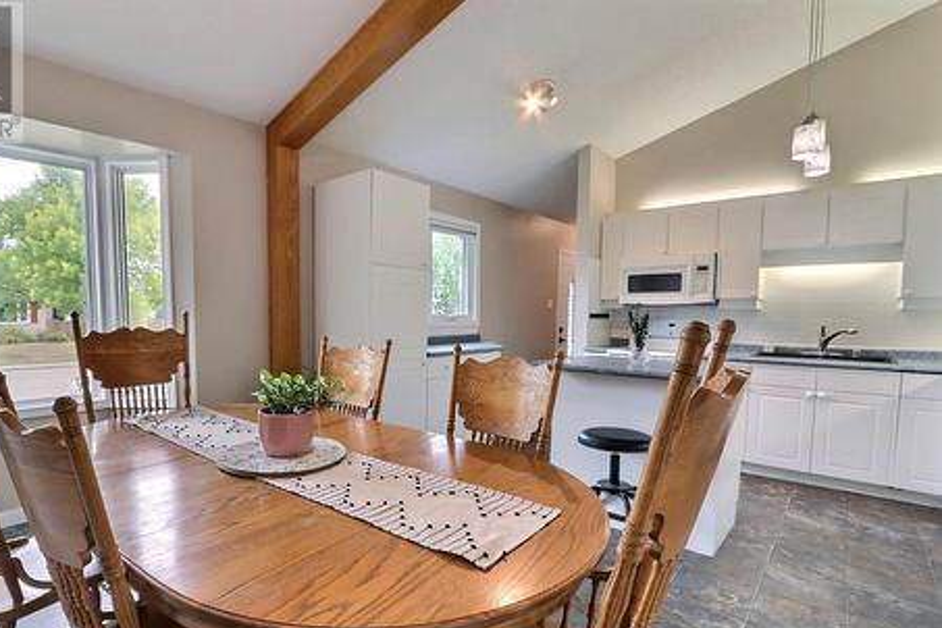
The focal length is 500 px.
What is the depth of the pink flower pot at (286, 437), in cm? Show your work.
Edge pixels: (259, 434), (315, 434)
True size ≈ 15.4 cm
Size in pixels = 315 − 259 = 56 px
Distance from the camera = focal length × true size ÷ size in pixels = 500 × 15.4 ÷ 56 = 137.5 cm
